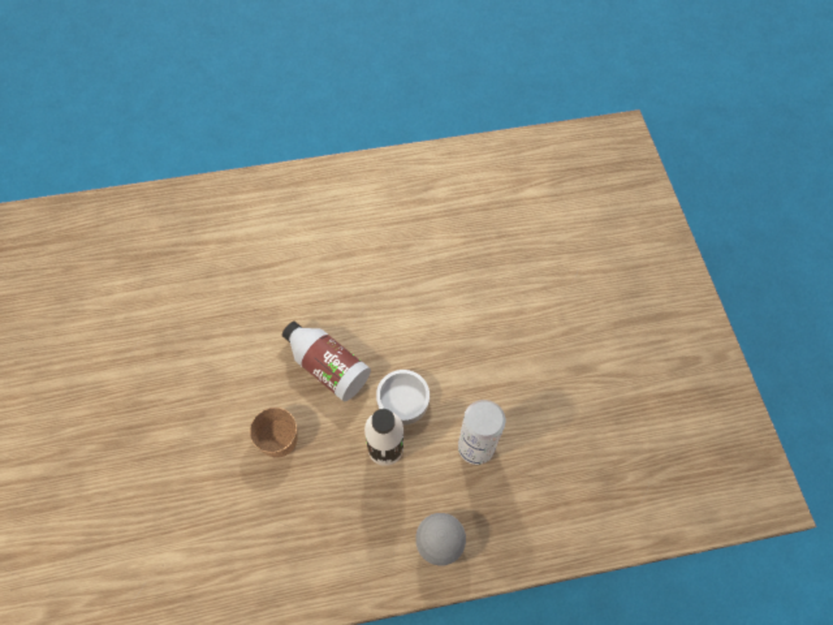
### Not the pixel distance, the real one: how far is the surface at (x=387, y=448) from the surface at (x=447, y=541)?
0.140 metres

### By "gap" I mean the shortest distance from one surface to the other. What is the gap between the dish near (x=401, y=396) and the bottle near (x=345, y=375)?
0.021 metres

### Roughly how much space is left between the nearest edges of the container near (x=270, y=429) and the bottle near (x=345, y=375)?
0.065 metres

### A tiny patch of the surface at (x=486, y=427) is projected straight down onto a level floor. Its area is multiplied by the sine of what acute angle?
89°

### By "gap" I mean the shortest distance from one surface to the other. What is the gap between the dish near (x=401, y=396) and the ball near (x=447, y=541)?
0.138 metres

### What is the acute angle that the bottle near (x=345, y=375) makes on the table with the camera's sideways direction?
40°

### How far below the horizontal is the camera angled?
64°

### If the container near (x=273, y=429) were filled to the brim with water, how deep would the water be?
0.042 metres

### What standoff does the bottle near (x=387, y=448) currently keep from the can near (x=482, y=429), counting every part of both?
0.078 metres

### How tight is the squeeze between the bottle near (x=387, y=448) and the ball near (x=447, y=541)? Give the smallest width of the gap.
0.093 metres

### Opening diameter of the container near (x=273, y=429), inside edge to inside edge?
0.063 metres

